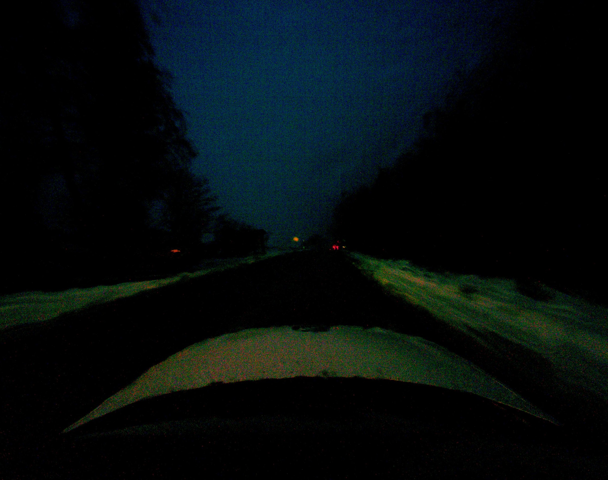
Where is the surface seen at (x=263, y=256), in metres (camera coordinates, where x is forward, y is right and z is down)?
(22.19, -4.35, 1.75)

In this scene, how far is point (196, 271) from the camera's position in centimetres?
1107

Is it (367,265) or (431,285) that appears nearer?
(431,285)

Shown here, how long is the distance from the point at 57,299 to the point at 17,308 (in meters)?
0.76

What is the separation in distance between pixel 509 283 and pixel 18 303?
40.7 feet

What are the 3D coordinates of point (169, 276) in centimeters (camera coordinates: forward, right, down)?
(956, -581, 159)

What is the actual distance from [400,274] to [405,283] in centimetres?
211

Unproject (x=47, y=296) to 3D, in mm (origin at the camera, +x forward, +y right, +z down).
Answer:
(6488, -7443, 1635)

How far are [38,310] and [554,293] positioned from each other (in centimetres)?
1092

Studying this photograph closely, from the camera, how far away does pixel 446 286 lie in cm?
602

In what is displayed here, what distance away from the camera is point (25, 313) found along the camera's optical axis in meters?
4.78

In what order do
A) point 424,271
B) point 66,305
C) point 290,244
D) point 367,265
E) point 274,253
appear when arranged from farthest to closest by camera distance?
point 290,244 → point 274,253 → point 367,265 → point 424,271 → point 66,305

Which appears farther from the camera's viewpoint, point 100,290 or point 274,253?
point 274,253

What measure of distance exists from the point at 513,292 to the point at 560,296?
70cm

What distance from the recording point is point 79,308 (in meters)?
5.10

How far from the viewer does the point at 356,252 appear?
75.2ft

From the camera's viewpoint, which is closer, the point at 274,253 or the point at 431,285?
the point at 431,285

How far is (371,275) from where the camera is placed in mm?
8435

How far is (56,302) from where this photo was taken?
221 inches

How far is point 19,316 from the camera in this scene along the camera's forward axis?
15.1 feet

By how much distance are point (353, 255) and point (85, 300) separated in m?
17.6

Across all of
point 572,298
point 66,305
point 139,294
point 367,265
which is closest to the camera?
point 572,298

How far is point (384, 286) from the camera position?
21.8 ft
